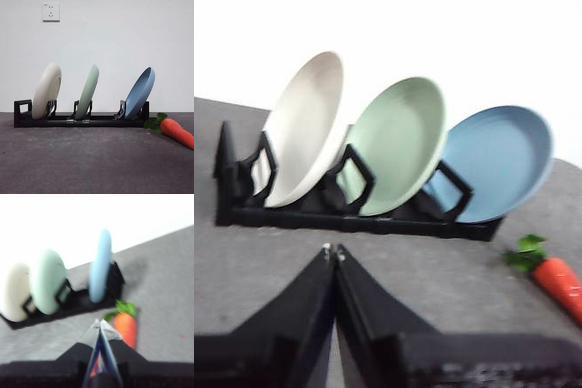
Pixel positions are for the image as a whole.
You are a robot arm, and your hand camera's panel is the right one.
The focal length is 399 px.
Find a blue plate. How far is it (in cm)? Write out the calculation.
Position in the image: (504, 161)
Edge pixels: (456, 172), (551, 149)
Span in pixels = √((551 − 456)² + (172 − 149)²) = 98 px
True span ≈ 13.3 cm
Distance from the camera = focal length × true span ÷ span in pixels = 399 × 13.3 ÷ 98 = 54.2 cm
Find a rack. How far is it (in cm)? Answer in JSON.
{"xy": [311, 218], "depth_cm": 49.0}
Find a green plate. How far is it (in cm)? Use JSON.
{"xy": [397, 145], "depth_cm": 54.6}
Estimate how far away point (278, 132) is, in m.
0.555
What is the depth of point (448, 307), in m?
0.440
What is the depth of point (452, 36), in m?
0.843
